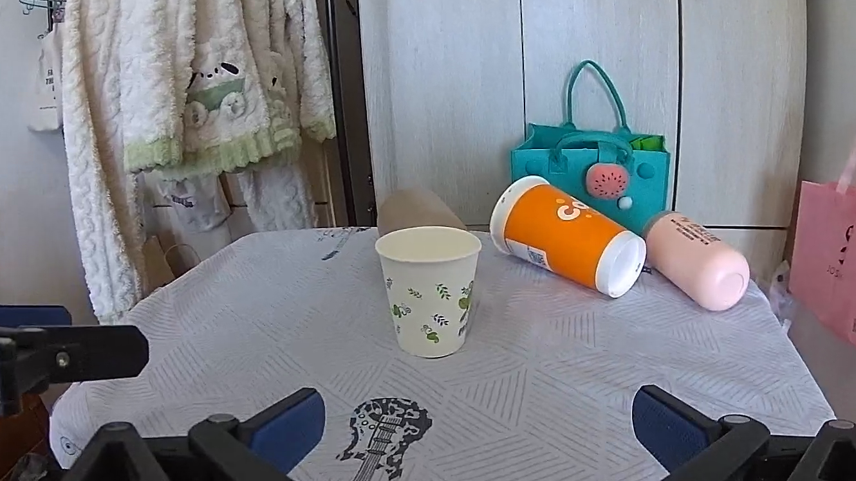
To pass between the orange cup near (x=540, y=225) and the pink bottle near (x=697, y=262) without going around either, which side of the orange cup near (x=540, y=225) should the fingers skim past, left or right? right
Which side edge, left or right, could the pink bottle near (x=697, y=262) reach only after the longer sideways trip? left
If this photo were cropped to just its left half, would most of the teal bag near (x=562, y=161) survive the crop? no
